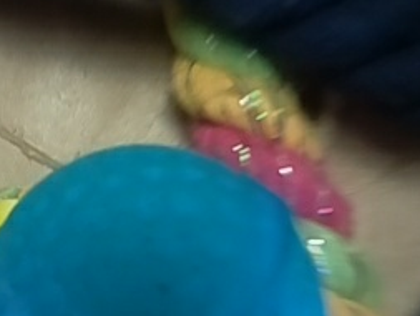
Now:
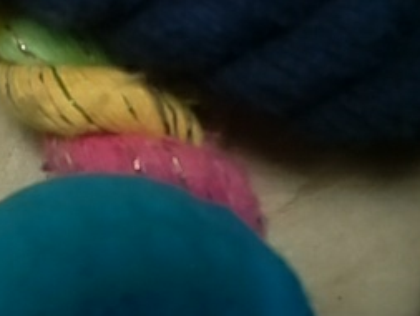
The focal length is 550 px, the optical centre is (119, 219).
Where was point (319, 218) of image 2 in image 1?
[400, 192]
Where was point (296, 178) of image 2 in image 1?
[384, 159]
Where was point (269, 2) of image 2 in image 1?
[400, 17]
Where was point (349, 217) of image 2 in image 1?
out of view
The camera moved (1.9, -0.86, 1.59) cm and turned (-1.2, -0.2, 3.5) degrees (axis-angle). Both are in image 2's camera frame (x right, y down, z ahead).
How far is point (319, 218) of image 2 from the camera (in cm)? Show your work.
Same point in image 1: (400, 192)
Lens distortion: too large to triangulate
Estimated depth ~ 6.9 cm
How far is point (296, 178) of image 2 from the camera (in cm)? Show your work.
Same point in image 1: (384, 159)
Lens distortion: too large to triangulate
Estimated depth ~ 6.9 cm
